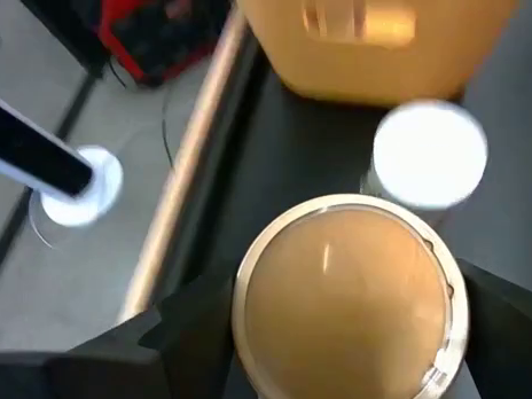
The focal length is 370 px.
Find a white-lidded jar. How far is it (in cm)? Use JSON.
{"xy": [429, 155], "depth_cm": 14.7}
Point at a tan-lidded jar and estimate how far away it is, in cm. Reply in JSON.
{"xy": [345, 288], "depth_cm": 9.1}
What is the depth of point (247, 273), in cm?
9.2
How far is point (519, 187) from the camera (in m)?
0.247
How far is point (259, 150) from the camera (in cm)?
28.3
